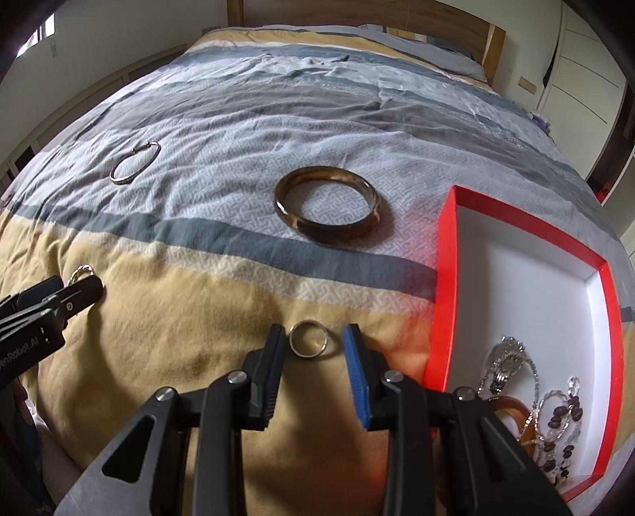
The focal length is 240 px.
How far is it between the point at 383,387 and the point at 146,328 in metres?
0.121

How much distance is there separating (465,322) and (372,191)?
0.111 meters

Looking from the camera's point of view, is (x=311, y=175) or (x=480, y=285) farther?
(x=311, y=175)

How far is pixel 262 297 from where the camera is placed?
0.412ft

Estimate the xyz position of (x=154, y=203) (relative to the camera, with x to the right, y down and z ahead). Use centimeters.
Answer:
(-12.9, -5.1, 16.3)

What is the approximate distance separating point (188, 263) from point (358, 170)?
152 mm

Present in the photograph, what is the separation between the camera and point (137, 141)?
22.9cm

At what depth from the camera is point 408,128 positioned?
0.252 meters

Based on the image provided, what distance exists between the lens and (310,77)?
371 millimetres

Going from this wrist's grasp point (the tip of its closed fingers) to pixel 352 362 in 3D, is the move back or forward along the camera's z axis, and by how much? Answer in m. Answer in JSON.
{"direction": "back", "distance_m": 0.036}

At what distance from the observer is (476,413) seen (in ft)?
0.177

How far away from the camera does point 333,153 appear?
20.6 cm

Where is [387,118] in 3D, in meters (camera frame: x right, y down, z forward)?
(0.094, -0.192, 0.264)

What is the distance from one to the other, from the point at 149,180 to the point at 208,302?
0.499ft

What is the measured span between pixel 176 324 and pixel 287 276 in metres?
0.067

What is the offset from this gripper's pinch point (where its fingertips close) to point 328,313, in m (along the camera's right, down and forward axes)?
(0.006, -0.013, -0.006)

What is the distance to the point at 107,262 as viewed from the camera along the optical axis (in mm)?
133

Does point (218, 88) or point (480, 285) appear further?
point (218, 88)

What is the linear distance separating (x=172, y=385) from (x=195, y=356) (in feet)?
0.067

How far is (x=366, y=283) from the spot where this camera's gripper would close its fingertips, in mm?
39

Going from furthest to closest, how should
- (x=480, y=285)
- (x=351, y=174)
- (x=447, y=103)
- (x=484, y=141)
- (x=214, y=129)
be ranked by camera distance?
1. (x=447, y=103)
2. (x=484, y=141)
3. (x=214, y=129)
4. (x=351, y=174)
5. (x=480, y=285)

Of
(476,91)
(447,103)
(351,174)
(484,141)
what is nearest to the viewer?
(351,174)

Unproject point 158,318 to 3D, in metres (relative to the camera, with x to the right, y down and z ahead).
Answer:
(-0.085, 0.028, 0.113)

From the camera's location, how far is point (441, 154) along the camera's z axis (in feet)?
0.728

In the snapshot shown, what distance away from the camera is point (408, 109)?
299 mm

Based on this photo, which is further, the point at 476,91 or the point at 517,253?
the point at 476,91

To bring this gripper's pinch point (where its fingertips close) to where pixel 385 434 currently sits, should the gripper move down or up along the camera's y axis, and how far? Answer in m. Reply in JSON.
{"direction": "down", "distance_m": 0.041}
